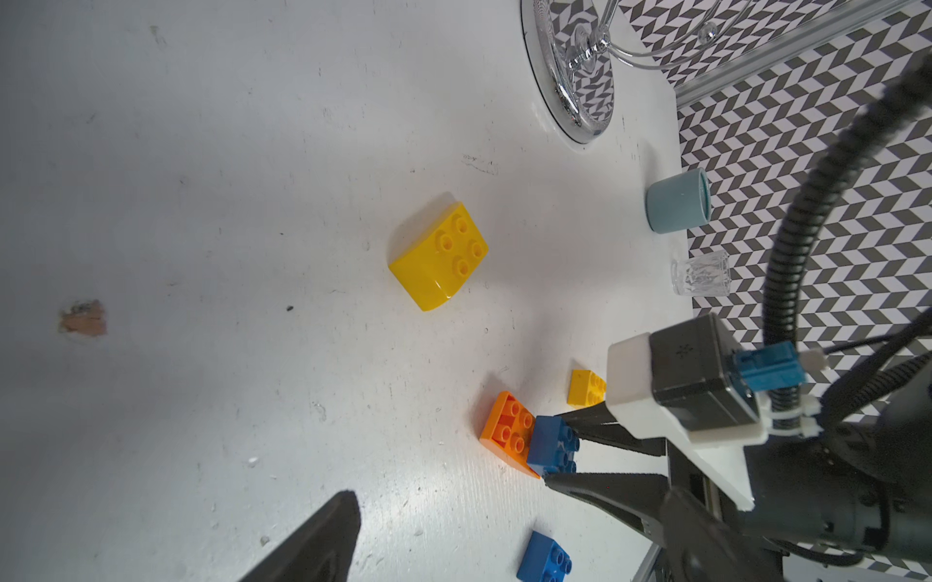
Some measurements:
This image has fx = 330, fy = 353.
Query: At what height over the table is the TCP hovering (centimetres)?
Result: 9.5
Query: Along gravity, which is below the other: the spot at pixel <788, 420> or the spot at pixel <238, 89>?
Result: spot at pixel <238, 89>
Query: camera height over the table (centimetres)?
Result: 16.4
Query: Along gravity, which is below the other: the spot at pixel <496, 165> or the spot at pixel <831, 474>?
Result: spot at pixel <496, 165>
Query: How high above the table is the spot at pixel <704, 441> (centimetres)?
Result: 13.2
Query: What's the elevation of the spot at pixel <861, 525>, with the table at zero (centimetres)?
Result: 17.7
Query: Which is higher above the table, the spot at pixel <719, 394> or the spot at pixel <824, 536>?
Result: spot at pixel <824, 536>
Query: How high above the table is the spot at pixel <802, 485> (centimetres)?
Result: 15.8
